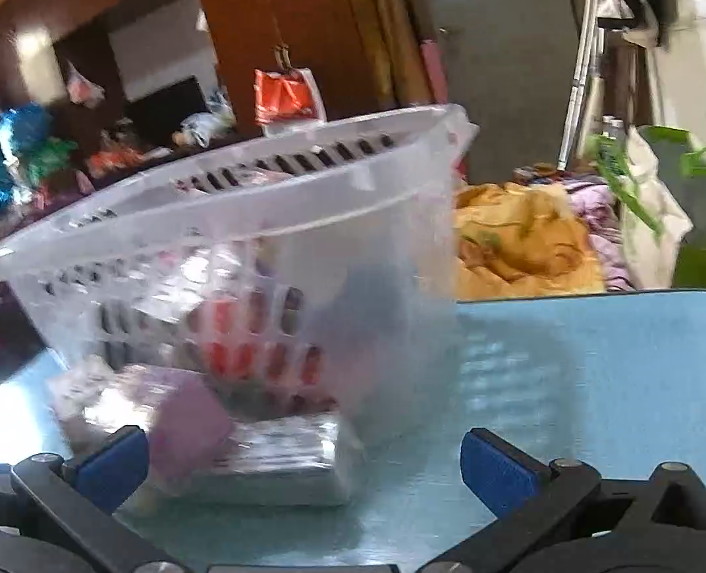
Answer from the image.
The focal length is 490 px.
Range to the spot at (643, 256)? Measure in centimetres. 69 cm.
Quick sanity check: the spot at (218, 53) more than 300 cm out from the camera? No.
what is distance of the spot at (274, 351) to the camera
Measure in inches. 8 in.
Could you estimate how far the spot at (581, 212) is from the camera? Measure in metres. 0.95 m.
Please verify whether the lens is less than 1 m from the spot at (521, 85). No.
